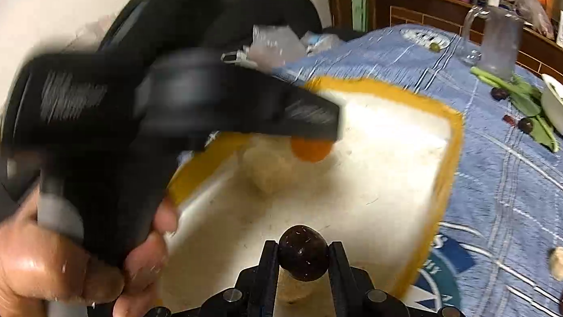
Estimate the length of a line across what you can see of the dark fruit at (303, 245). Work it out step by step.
Actual span ≈ 2.7 cm
Edges: (303, 225), (303, 281)
Span in pixels = 281 - 225 = 56 px
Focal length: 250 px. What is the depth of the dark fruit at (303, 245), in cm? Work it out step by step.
Distance from the camera = focal length · actual span / span in pixels = 250 · 2.7 / 56 = 12.1 cm
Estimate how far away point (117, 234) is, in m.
0.064
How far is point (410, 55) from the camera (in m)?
0.392
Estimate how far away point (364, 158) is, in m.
0.237
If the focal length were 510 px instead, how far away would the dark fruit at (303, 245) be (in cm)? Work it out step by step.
Distance from the camera = focal length · actual span / span in pixels = 510 · 2.7 / 56 = 24.6 cm
